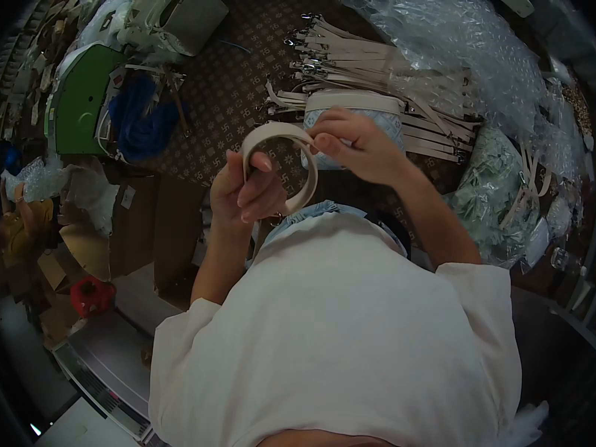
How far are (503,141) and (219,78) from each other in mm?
758

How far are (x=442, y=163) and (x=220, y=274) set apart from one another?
1.762 feet

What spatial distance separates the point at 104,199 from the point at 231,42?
1161 mm

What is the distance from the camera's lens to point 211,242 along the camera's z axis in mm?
293

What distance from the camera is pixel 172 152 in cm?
57.2

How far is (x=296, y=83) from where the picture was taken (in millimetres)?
475

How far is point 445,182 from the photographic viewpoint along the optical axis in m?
0.47

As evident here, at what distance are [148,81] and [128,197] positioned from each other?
468mm

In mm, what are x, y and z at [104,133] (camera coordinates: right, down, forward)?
(-692, -320, 545)

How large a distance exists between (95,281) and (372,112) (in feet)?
8.46

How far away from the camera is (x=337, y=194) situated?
1.699 ft

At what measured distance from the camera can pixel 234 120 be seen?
531 mm

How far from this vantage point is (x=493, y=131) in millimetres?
372

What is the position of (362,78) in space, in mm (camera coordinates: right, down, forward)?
(142, -324, 422)

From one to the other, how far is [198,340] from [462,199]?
21.73 inches

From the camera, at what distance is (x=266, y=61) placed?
48.4 centimetres

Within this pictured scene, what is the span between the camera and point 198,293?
321 mm

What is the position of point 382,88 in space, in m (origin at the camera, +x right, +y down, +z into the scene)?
(0.184, -0.295, 0.412)
